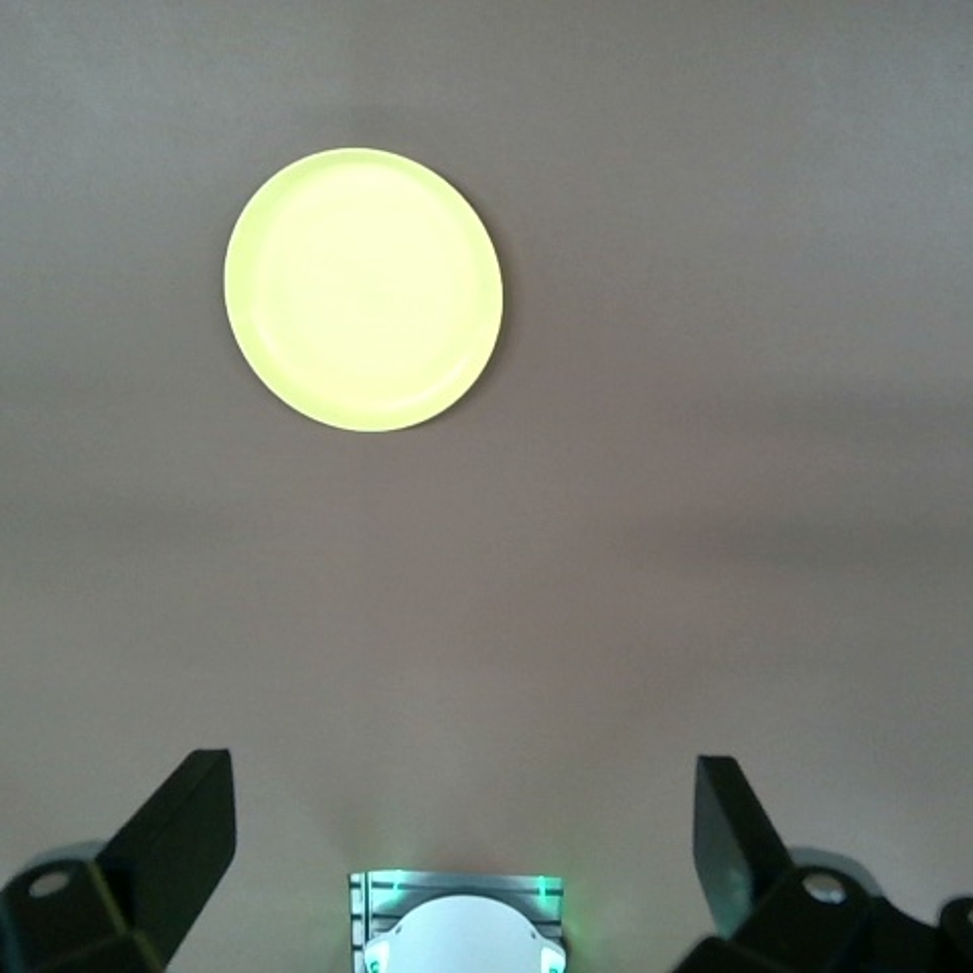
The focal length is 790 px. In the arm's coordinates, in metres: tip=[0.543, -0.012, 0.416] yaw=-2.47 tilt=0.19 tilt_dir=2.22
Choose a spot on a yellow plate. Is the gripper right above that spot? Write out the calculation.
Yellow plate: at (365, 288)
Where the gripper would land: (505, 393)
Error right in the image ≈ -0.094 m
Error up in the image ≈ 0.075 m
Image right, in the arm's axes = (cos(yaw), sin(yaw)) = (cos(-2.47), sin(-2.47)) = (-0.783, -0.622)
Image up, in the arm's axes = (-sin(yaw), cos(yaw)) = (0.622, -0.783)
Move = error right × image right + error up × image up = -0.094 × (-0.783, -0.622) + 0.075 × (0.622, -0.783) = (0.120, 0.000) m
Goal = tip + move = (0.543, -0.012) + (0.120, 0.000) = (0.663, -0.012) m
Length of the move = √(0.120² + 0.000²) = 0.120 m
Lined up (within 0.02 m)? 0.120 ≥ 0.02, so no
